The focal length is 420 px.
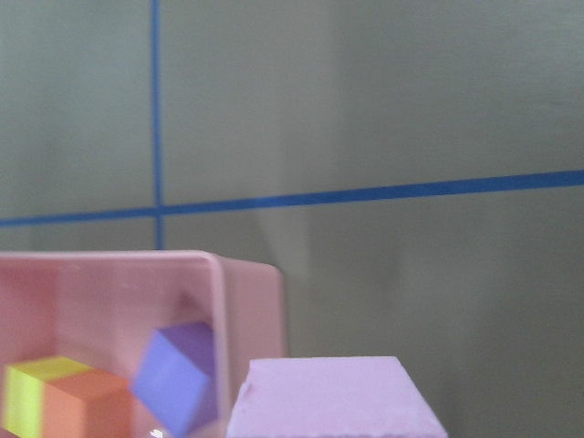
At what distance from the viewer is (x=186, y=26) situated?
414 millimetres

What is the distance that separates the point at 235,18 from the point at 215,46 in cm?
3.1

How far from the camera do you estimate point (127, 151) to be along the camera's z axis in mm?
435

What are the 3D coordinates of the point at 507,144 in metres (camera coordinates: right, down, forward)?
(0.146, -0.050, 0.286)

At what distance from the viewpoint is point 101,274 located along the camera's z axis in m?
0.430

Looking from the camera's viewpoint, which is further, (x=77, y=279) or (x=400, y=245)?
(x=77, y=279)

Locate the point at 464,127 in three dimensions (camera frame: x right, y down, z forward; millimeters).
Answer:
(122, -64, 299)

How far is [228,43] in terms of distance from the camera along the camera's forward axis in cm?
39.1

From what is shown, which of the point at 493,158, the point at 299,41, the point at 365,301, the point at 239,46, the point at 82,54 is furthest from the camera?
the point at 82,54

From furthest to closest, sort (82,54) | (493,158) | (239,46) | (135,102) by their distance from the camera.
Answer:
(82,54) → (135,102) → (239,46) → (493,158)

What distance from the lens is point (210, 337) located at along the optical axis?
34.7 cm

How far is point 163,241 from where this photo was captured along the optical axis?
40.6cm

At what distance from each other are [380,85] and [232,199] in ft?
0.515

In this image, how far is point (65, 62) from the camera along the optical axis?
0.487 m

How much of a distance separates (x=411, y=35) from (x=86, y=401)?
0.400 metres

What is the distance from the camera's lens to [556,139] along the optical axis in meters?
0.274

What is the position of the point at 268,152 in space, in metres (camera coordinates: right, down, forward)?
(-0.020, -0.056, 0.363)

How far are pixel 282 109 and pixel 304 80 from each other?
1.19 inches

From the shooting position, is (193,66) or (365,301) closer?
(365,301)

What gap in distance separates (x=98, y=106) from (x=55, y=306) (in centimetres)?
22.2

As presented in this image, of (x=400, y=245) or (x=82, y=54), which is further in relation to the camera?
(x=82, y=54)

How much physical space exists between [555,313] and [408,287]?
0.300 feet

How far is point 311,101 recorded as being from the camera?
13.78 inches
